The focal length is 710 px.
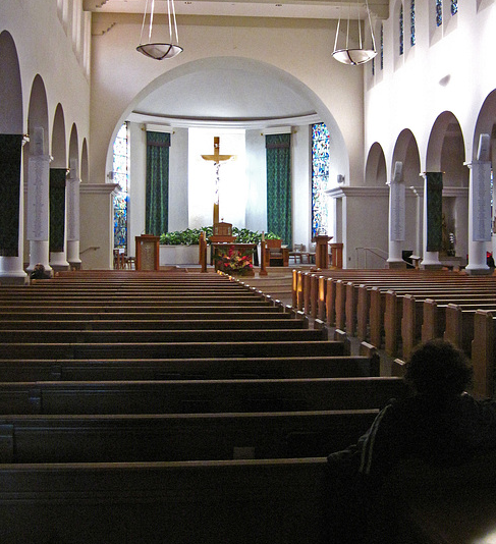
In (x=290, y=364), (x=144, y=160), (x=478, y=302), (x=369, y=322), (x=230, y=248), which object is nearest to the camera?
(x=290, y=364)

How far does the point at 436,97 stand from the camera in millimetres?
13022

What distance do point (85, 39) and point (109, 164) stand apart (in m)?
2.85

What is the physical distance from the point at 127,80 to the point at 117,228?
500 centimetres

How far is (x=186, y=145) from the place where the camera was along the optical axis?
71.3ft

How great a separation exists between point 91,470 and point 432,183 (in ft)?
41.5

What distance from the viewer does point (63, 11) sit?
1261 cm

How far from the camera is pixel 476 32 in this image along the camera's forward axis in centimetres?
1137

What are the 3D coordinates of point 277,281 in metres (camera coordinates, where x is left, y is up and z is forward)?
(-0.62, -0.21, 14.94)

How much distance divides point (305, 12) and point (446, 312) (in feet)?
41.0

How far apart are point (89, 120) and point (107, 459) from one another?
14915 mm

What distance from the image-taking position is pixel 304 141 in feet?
69.7

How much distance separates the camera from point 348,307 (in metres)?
7.53

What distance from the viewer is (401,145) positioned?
15.2 metres

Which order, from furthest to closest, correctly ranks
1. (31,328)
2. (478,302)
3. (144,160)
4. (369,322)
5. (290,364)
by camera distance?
(144,160) > (369,322) > (478,302) > (31,328) > (290,364)

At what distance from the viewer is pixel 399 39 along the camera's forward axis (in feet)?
49.4

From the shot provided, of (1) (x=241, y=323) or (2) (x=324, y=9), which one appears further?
(2) (x=324, y=9)

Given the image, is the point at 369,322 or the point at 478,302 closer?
the point at 478,302

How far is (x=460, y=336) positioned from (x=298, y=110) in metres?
16.9

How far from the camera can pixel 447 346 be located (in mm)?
1898

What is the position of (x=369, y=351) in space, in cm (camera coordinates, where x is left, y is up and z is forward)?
(-53, -35, 310)

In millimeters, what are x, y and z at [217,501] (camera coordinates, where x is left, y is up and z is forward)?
(79, -591, 1804)

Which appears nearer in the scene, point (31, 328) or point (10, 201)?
point (31, 328)
